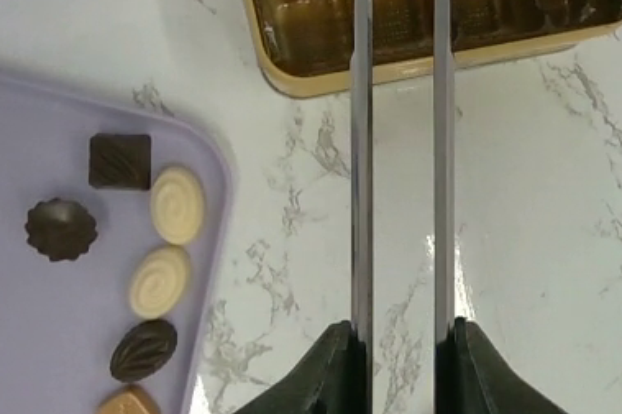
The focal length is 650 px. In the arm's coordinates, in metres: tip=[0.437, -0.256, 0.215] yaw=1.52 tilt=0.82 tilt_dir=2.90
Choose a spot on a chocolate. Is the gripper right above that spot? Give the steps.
Chocolate: at (146, 345)
Spot straight below the gripper: (334, 260)
Error right in the picture: about -0.094 m
Error up in the picture: about -0.039 m
Picture right, in the arm's axes = (cos(yaw), sin(yaw)) = (cos(1.52), sin(1.52)) = (0.051, 0.999)
Picture up, in the arm's axes = (-sin(yaw), cos(yaw)) = (-0.999, 0.051)
Move = error right * picture right + error up * picture up = -0.094 * (0.051, 0.999) + (-0.039) * (-0.999, 0.051) = (0.034, -0.096) m
New position = tip + move = (0.437, -0.256) + (0.034, -0.096) = (0.471, -0.352) m
Distance to move = sqrt(0.034^2 + (-0.096)^2) = 0.102 m
Lined up (within 0.02 m)? 0.102 >= 0.02, so no
